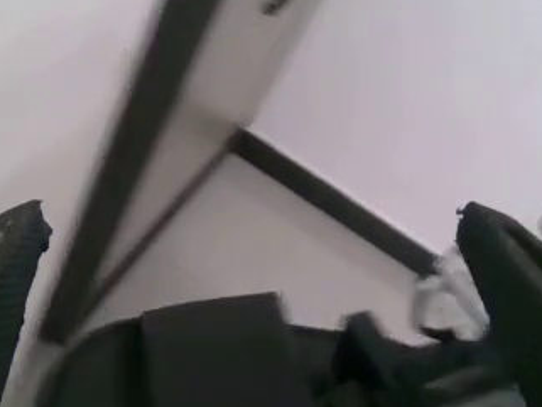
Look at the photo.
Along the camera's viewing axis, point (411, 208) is 1.3 m out.
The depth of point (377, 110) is 1.3 m.
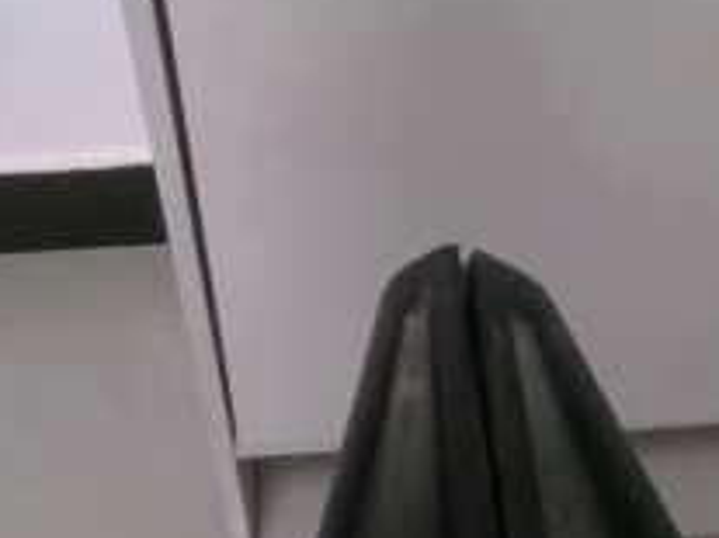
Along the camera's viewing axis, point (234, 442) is 0.4 m out.
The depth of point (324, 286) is 0.3 m.
